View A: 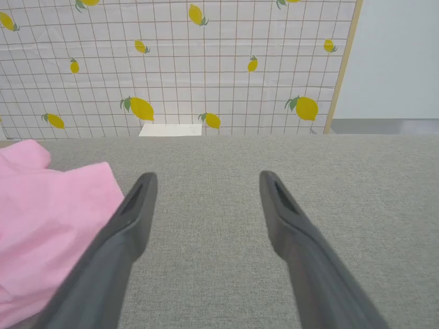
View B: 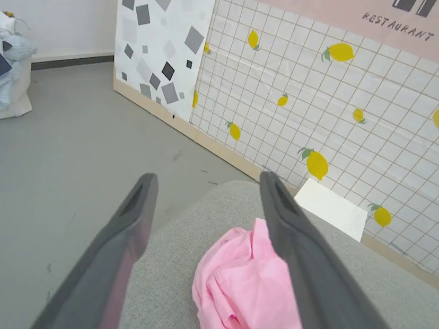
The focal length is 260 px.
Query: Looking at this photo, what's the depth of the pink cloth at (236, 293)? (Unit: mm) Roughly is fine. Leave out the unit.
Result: 249
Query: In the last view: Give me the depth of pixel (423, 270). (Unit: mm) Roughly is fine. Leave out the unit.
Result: 891
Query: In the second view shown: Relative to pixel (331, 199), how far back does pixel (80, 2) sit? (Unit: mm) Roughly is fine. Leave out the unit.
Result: 486
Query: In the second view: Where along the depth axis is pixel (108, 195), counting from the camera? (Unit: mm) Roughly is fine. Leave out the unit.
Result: 861
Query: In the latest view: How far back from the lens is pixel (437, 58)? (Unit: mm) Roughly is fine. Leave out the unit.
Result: 679
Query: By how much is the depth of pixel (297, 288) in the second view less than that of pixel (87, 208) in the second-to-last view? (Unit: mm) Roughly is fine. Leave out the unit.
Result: 117
